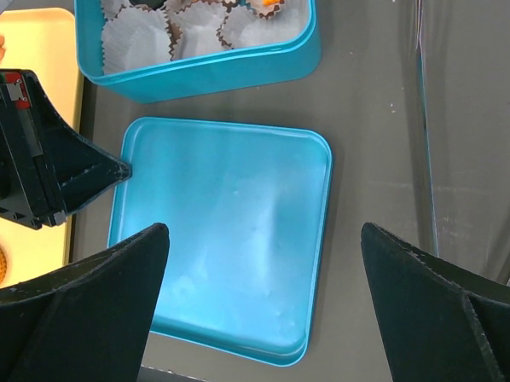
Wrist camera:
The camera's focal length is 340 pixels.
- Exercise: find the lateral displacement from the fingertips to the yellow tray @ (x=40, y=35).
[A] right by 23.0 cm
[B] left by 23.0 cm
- B
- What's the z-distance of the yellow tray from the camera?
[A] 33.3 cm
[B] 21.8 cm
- A
